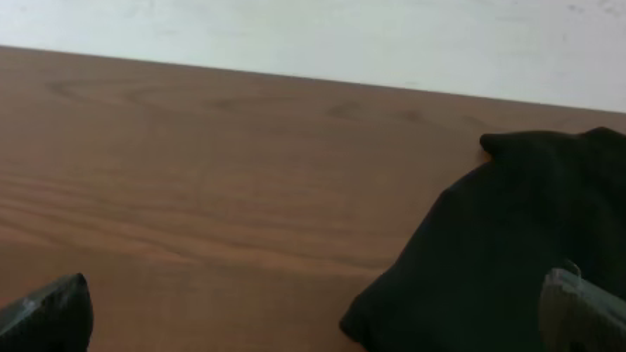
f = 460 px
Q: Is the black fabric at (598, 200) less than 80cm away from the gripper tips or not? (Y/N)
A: Y
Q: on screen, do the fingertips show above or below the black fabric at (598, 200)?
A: below
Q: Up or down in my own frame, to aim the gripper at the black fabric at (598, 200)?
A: down
